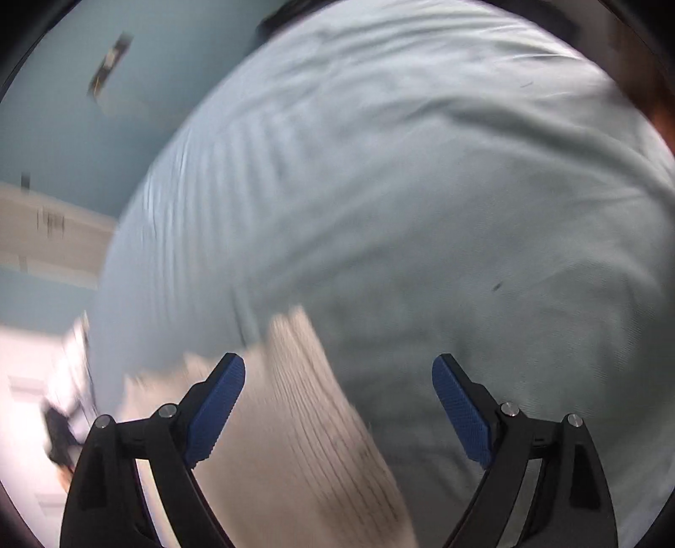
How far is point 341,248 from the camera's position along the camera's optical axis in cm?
16.3

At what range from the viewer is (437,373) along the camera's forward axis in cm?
10.2

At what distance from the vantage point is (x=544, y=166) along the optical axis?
4.20 inches

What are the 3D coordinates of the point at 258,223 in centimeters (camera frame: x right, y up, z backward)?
(-6.5, 5.1, -20.4)

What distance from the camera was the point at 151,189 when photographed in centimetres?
39.3

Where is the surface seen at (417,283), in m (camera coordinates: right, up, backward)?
(0.043, 0.001, -0.137)

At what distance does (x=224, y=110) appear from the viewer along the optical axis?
300 millimetres

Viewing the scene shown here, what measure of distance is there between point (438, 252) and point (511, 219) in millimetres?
48

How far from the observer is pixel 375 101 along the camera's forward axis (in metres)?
0.172

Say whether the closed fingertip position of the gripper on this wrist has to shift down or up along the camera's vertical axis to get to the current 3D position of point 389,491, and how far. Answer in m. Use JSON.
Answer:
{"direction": "down", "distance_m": 0.087}

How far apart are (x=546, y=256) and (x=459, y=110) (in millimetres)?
117

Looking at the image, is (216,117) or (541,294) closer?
(541,294)

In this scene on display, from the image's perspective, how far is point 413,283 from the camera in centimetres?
13.7

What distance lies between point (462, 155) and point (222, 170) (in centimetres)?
24.4

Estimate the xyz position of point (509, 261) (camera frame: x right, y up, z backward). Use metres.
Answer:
(0.090, 0.012, -0.114)

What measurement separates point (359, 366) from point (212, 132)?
1.195 ft

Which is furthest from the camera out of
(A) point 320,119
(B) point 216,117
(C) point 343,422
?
(B) point 216,117

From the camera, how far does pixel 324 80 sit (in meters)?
0.207

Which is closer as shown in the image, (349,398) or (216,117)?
(349,398)

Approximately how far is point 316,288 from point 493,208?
0.118 m

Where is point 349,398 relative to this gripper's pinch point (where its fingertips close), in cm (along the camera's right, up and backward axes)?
(0.6, -2.9, -1.2)

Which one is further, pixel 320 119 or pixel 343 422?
pixel 320 119

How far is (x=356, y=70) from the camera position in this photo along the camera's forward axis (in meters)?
0.191

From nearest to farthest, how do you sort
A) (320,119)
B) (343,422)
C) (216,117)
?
(343,422) < (320,119) < (216,117)

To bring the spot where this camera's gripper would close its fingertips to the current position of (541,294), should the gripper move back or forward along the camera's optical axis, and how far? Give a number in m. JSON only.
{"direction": "back", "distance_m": 0.026}

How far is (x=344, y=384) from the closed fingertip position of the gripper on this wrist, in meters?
0.026

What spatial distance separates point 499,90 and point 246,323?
0.267 metres
